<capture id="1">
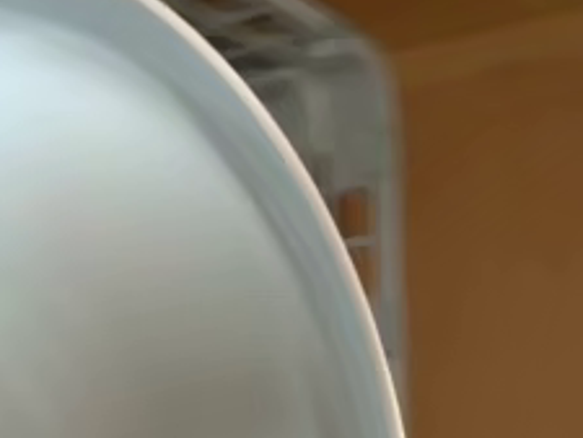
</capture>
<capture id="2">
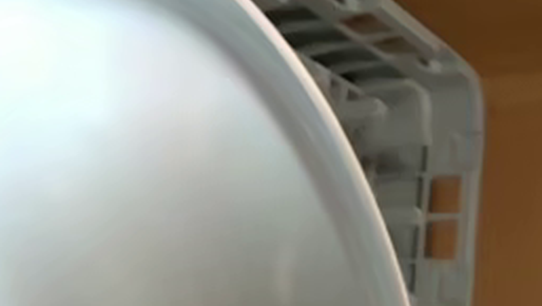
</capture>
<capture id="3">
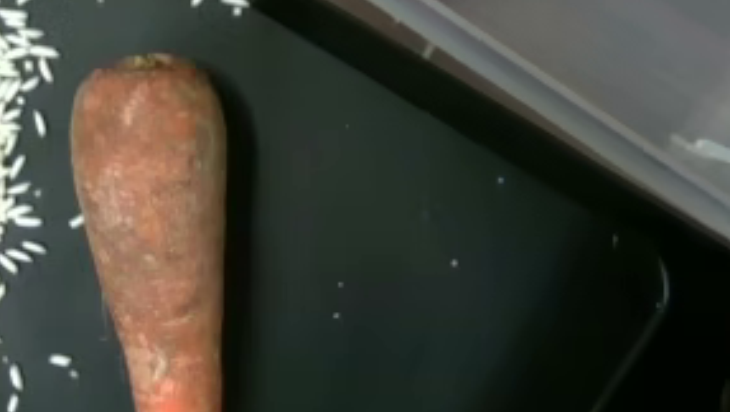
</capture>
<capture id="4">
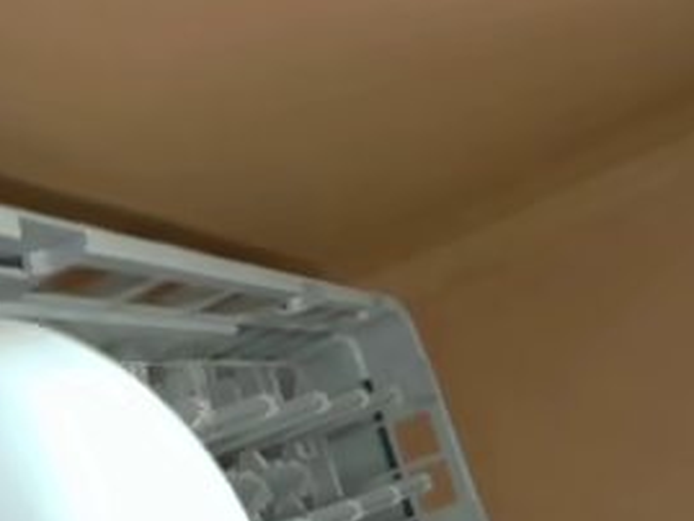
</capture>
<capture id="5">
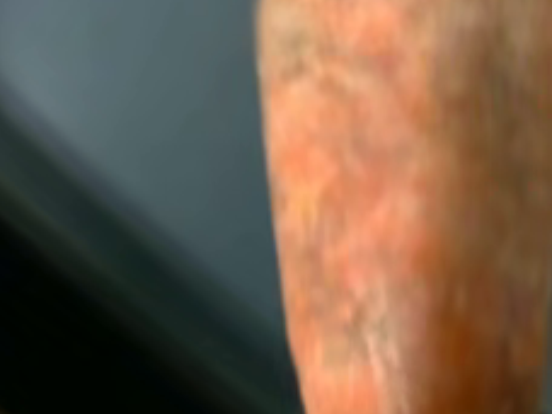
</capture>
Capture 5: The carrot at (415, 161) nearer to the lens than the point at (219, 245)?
Yes
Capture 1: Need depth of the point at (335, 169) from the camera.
0.458 m
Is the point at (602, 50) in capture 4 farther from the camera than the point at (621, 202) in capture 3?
Yes
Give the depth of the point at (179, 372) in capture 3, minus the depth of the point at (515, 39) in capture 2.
-0.303 m
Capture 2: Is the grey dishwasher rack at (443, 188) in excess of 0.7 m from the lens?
No
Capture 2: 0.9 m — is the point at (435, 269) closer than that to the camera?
Yes
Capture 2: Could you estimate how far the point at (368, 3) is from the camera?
0.388 m
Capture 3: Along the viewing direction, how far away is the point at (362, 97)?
0.205 m
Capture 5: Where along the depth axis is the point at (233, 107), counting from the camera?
0.161 m
